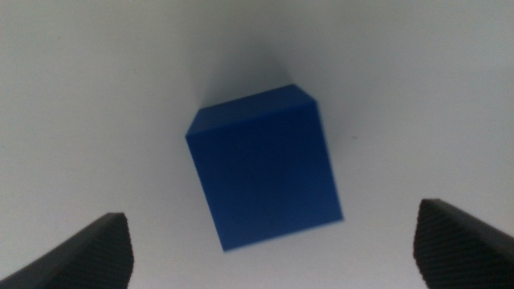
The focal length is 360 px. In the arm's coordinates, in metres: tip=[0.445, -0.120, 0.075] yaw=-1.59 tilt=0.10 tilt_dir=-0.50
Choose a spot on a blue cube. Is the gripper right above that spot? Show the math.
Blue cube: at (265, 174)
Spot straight below the gripper: (266, 201)
Gap right in the image ≈ 0.000 m
Gap up in the image ≈ 0.011 m
Image right, in the arm's axes = (cos(yaw), sin(yaw)) = (cos(-1.59), sin(-1.59)) = (-0.019, -1.000)
Image up, in the arm's axes = (-sin(yaw), cos(yaw)) = (1.000, -0.019)
Move = gap right · image right + gap up · image up = 0.000 · (-0.019, -1.000) + 0.011 · (1.000, -0.019) = (0.011, 0.000) m
Target = tip + move = (0.445, -0.120) + (0.011, 0.000) = (0.456, -0.120) m
Distance to move = √(0.011² + 0.000²) = 0.011 m
Lined up (within 0.02 m)? 0.011 < 0.02, so yes
